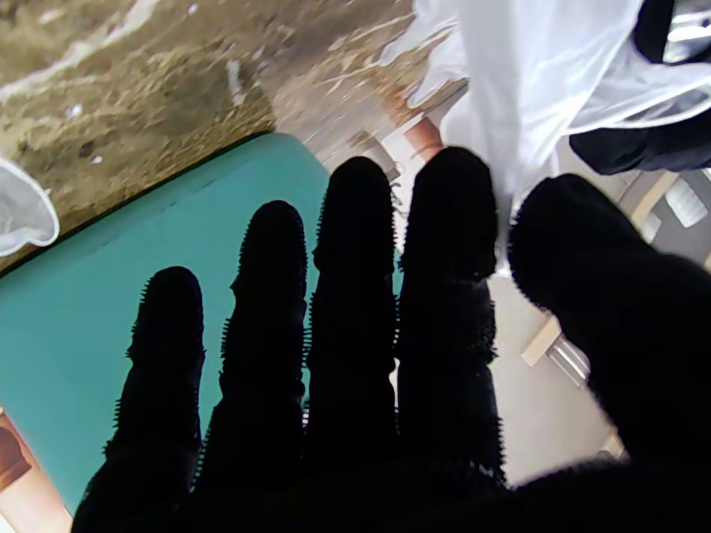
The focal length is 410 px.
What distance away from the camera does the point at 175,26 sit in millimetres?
139

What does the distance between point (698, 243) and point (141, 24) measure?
1.107 meters

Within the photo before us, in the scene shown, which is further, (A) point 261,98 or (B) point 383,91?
(B) point 383,91

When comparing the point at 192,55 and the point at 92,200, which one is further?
the point at 92,200

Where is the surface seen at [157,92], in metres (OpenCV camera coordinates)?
(-0.080, -0.070, 0.160)

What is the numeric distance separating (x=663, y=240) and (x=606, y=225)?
97.3cm

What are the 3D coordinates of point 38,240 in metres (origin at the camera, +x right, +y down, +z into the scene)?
(-0.120, -0.010, 0.148)

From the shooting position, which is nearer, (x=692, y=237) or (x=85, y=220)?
(x=85, y=220)

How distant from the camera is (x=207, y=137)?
8.77 inches

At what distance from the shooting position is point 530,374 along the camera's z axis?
0.687 meters

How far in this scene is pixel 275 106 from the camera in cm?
24.6

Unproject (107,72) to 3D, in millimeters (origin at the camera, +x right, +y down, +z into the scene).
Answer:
(-84, -66, 134)

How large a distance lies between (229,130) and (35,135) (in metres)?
0.110

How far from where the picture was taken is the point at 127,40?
0.422ft

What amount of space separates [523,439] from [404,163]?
19.54 inches

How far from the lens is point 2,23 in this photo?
3.85 inches

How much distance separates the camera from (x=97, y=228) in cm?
20.7

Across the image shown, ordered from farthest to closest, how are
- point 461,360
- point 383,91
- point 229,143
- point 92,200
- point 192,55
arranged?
point 383,91, point 229,143, point 92,200, point 192,55, point 461,360

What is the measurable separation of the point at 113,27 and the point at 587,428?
81.7 cm

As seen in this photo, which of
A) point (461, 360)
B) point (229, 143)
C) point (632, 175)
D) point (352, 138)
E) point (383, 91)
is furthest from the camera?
point (632, 175)

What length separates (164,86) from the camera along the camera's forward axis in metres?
0.162

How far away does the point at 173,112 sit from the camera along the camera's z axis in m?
0.180

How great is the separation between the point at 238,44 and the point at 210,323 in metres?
0.135
